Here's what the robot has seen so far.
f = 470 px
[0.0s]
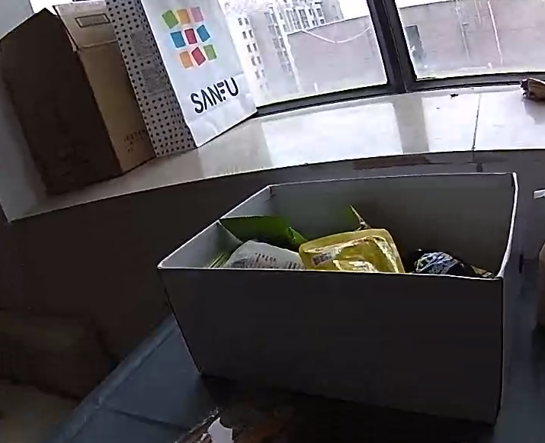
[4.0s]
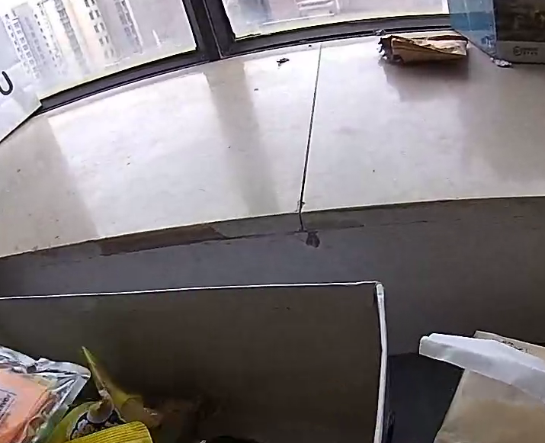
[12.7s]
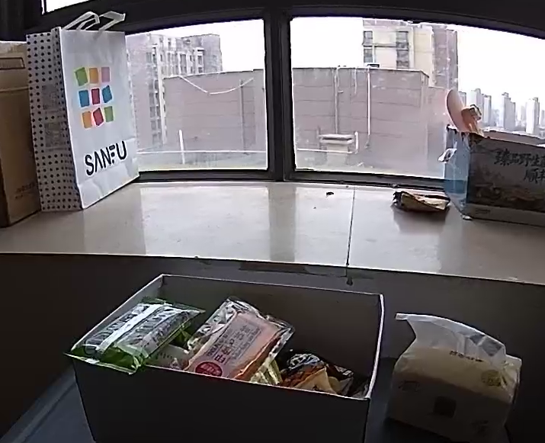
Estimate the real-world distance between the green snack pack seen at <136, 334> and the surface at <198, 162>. 84.6 cm
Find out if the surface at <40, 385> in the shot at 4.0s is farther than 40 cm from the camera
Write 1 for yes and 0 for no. 0
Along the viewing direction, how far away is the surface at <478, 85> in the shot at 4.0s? 42.8 cm
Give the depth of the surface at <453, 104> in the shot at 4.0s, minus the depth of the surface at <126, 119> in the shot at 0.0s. -55.0 cm
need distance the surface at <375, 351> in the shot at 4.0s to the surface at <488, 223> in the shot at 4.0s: 10.4 cm
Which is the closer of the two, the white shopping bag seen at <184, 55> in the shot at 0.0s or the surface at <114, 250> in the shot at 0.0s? the surface at <114, 250> in the shot at 0.0s
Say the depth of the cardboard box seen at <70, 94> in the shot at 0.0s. 87.7 cm
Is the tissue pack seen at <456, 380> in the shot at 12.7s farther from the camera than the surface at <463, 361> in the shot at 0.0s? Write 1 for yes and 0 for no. 1
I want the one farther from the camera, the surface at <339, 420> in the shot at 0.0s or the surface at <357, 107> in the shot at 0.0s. the surface at <357, 107> in the shot at 0.0s
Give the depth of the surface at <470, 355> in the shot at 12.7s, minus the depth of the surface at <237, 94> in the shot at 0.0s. -67.1 cm
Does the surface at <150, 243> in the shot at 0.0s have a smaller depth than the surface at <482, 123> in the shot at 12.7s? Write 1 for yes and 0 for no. 1
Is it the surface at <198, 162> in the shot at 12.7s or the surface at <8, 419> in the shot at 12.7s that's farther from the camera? the surface at <198, 162> in the shot at 12.7s
